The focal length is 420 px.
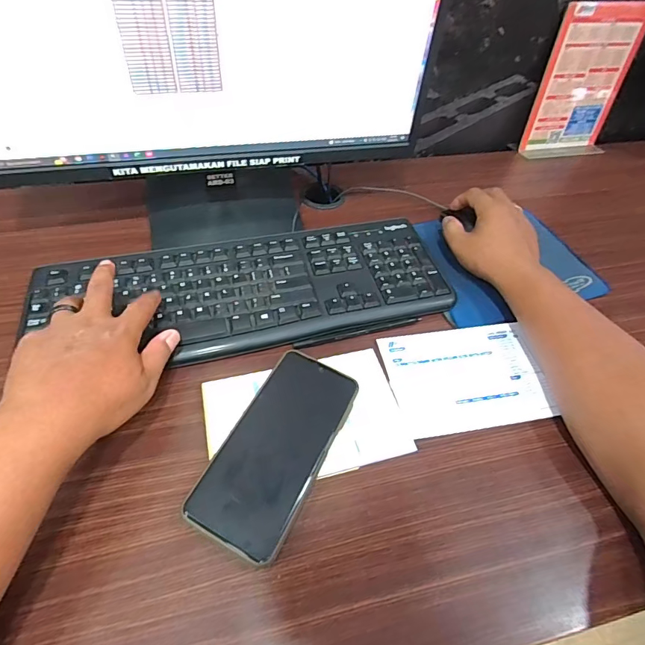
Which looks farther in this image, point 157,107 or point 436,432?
point 157,107

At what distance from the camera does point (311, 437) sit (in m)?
0.350

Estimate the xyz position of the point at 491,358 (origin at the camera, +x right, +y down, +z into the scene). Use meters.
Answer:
(0.172, 0.036, 0.434)

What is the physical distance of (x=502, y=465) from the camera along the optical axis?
1.208 ft

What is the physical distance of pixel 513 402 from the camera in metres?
0.401

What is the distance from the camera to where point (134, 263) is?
1.493ft

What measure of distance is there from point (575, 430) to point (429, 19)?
42.9 centimetres

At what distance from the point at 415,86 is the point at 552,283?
0.889ft

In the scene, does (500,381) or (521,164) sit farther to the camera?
(521,164)

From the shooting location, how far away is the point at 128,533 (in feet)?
1.036

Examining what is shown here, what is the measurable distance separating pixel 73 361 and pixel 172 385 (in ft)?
0.342

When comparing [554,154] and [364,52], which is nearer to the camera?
[364,52]

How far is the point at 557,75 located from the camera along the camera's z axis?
0.641m

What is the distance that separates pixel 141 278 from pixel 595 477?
18.15 inches

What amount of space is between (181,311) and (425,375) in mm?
249

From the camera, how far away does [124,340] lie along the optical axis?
33.1cm

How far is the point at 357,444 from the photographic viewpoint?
14.30 inches

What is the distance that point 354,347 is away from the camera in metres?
0.428

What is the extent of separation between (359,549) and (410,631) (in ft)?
0.187

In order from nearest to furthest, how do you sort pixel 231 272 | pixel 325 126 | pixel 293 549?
pixel 293 549 < pixel 231 272 < pixel 325 126

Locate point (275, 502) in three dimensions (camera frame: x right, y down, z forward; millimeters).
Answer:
(-35, 132, 318)

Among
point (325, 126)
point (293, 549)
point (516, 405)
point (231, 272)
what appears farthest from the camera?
point (325, 126)

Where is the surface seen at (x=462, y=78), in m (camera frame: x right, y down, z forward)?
(0.212, -0.372, 0.623)
